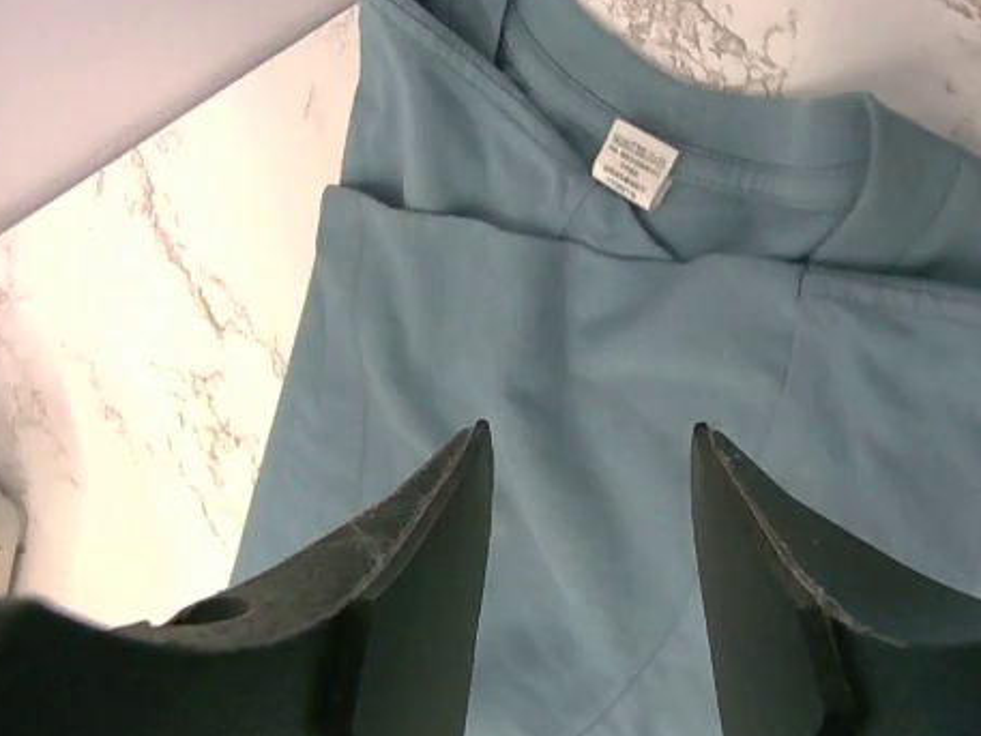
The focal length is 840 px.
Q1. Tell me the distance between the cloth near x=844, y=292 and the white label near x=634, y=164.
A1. Roughly 78 mm

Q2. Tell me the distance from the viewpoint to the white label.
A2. Roughly 267 mm

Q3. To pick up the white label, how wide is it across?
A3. Roughly 25 mm

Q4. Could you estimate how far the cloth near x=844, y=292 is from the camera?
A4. Roughly 237 mm

